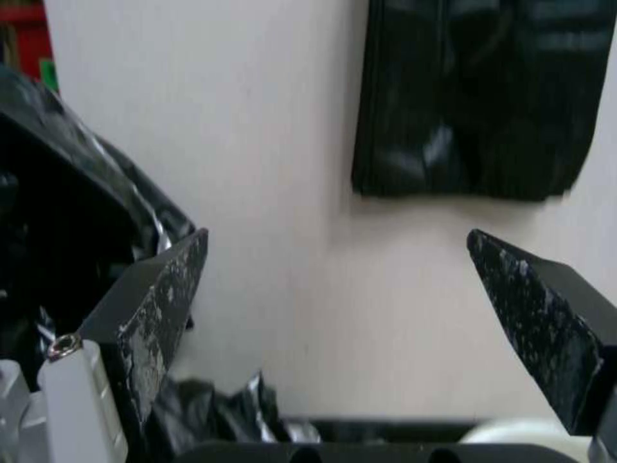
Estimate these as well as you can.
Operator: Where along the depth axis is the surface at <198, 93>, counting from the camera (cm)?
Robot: 45.5 centimeters
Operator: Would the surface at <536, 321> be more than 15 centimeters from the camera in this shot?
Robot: nope
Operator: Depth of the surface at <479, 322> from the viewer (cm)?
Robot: 54.8 centimeters
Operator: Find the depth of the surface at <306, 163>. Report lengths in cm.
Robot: 47.9 centimeters
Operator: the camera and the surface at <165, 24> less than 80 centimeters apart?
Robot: yep
